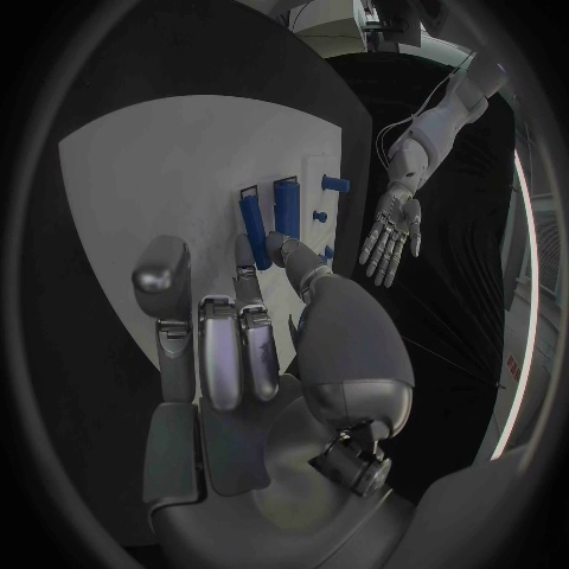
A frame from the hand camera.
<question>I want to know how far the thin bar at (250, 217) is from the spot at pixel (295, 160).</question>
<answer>11.1 cm</answer>
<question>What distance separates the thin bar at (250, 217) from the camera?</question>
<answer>12.7 cm</answer>
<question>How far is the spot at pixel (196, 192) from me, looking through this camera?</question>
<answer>10.5 cm</answer>
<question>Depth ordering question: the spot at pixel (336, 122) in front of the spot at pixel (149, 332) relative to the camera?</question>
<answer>No</answer>
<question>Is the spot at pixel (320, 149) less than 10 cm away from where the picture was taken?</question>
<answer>No</answer>
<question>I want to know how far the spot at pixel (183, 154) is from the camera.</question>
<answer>8.7 cm</answer>
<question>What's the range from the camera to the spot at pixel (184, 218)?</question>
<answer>10.3 cm</answer>
